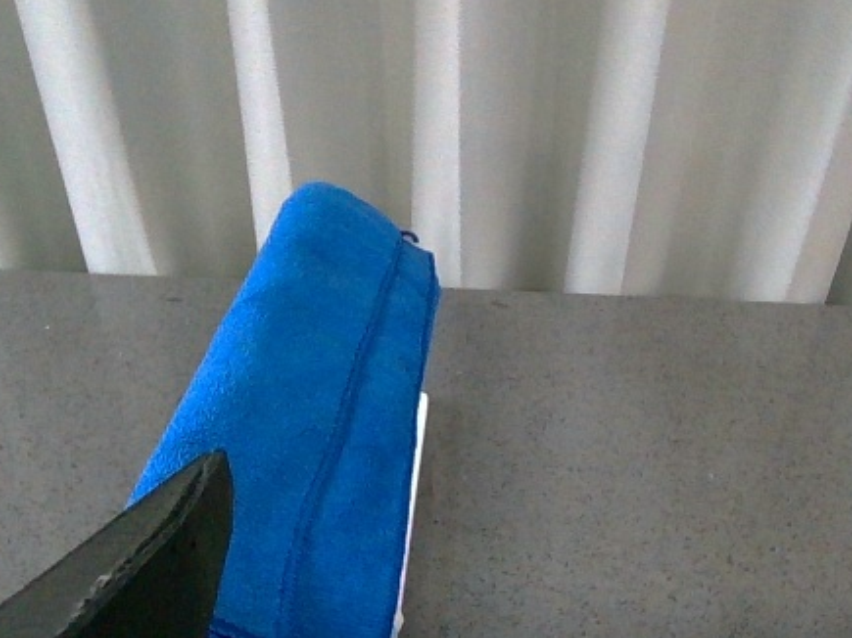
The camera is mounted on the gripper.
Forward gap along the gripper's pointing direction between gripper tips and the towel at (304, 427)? Looks like 0.183m.
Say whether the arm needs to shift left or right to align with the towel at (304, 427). It's left for the towel at (304, 427).
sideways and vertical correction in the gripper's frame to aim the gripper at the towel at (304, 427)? You'd move 0.078m to the left and 0.132m down.
